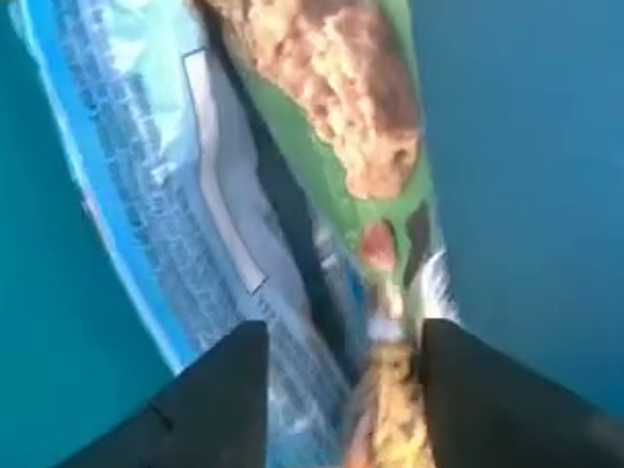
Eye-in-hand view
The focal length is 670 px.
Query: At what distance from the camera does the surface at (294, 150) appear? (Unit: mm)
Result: Roughly 100 mm.
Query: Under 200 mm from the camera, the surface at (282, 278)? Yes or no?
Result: Yes
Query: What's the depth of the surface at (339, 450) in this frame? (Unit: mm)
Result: It's about 117 mm away.
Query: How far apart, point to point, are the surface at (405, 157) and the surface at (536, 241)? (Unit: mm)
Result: 53 mm
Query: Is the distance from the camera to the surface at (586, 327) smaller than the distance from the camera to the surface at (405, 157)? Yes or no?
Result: No
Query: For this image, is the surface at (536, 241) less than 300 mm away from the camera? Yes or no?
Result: Yes
